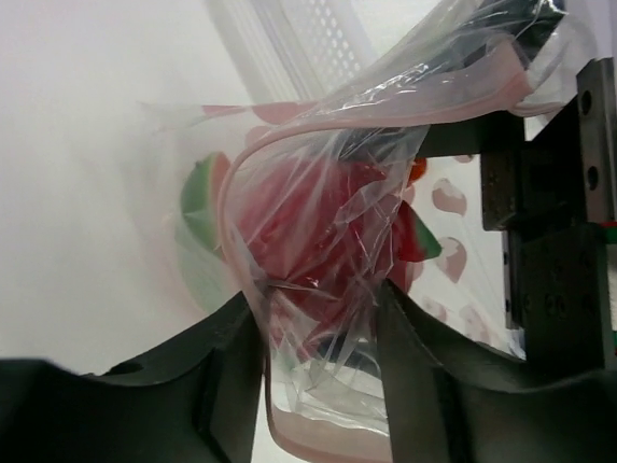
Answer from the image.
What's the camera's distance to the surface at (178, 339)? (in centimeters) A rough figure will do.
About 9 cm.
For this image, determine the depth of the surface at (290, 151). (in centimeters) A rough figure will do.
About 14 cm.
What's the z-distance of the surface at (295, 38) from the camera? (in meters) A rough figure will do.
About 0.42 m.
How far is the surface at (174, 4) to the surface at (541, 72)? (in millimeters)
About 347 mm.
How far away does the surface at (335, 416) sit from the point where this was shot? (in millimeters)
About 138 mm.
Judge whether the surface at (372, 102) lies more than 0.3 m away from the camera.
No.
